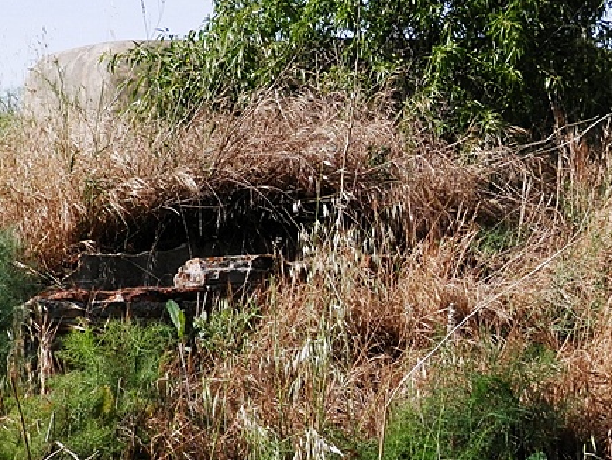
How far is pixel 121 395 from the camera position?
3.85m

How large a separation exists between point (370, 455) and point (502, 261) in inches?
97.6

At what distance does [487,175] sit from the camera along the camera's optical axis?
6.42 metres

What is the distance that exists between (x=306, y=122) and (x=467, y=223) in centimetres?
109

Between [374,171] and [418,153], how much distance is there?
44 centimetres

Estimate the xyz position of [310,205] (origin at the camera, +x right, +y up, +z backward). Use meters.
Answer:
(0.03, 0.13, -6.09)

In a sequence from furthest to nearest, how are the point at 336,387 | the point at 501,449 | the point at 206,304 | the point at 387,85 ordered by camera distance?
1. the point at 387,85
2. the point at 206,304
3. the point at 336,387
4. the point at 501,449

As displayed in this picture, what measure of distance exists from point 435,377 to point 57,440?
1329 mm

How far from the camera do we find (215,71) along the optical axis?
23.1 ft

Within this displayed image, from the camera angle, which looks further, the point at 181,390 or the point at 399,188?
the point at 399,188

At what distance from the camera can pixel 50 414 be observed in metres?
3.74

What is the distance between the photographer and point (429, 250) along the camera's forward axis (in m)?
5.73

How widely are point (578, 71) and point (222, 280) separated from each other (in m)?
3.24

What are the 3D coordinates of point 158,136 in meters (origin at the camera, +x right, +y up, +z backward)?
(-0.81, 0.52, -6.14)

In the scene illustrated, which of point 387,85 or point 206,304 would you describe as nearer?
point 206,304

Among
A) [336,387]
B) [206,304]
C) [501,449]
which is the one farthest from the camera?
[206,304]

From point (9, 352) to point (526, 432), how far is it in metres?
2.01

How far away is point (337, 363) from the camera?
15.2 feet

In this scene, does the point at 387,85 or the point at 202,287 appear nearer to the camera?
the point at 202,287

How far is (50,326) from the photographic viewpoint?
5028 millimetres

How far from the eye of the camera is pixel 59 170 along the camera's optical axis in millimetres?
5949

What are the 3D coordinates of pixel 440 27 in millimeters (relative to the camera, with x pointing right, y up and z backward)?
(855, 1286, -7101)

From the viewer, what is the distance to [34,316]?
4.98m
